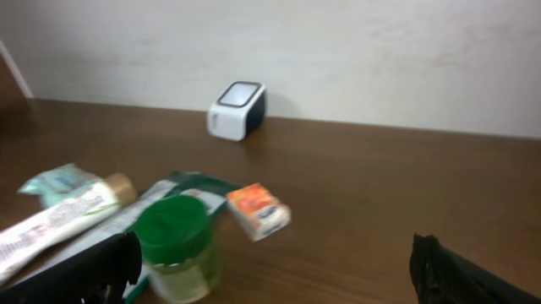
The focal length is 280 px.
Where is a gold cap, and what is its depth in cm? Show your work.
Location: (119, 182)
Edge pixels: (113, 175), (132, 202)
Size in the image = √((132 - 113)² + (202 - 175)²) = 33 px
Real size ≈ 4.6 cm
Depth = focal length × real size / size in the image = 280 × 4.6 / 33 = 39.0 cm
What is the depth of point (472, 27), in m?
0.46
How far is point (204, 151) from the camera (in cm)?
52.4
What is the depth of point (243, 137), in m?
0.55
